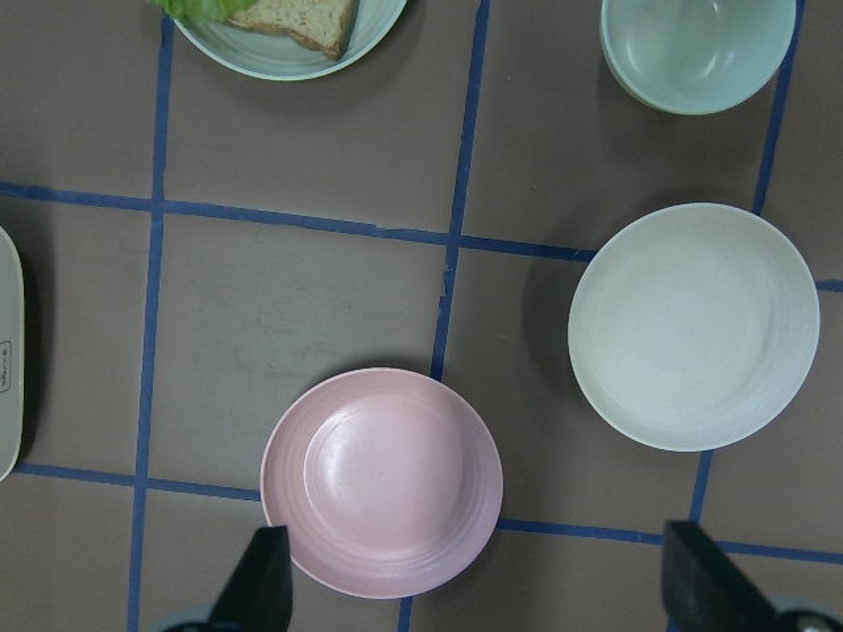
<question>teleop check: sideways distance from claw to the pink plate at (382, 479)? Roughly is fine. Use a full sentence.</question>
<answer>The off-center distance of the pink plate at (382, 479) from the gripper centerline is 2 in to the left.</answer>
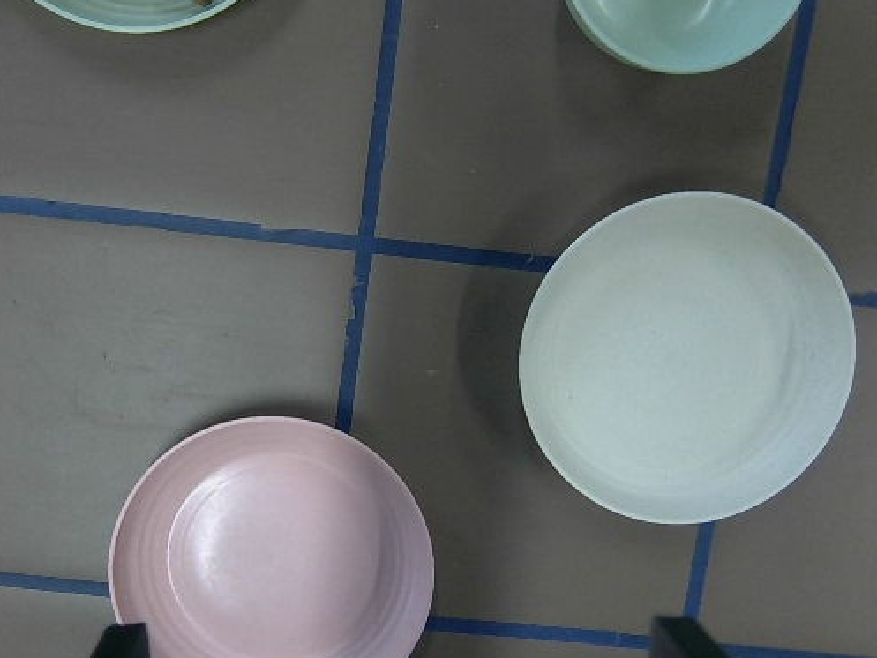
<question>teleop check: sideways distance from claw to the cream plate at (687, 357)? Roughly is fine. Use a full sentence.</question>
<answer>The off-center distance of the cream plate at (687, 357) from the gripper centerline is 8 in to the right.</answer>
